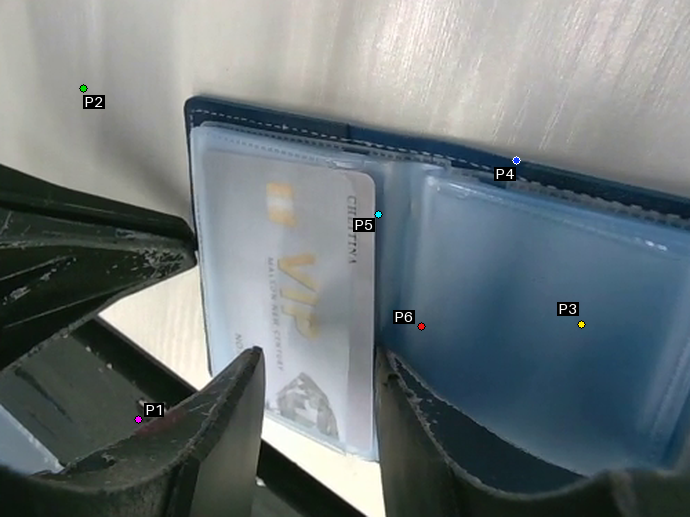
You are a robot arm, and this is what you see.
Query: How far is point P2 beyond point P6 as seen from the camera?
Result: 5.8 centimetres
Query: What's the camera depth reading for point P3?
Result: 10.9 centimetres
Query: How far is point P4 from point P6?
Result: 4.4 centimetres
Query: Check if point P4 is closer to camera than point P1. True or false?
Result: true
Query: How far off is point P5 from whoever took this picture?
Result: 12.7 centimetres
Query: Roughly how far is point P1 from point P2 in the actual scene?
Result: 15.1 centimetres
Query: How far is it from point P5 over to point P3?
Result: 5.0 centimetres
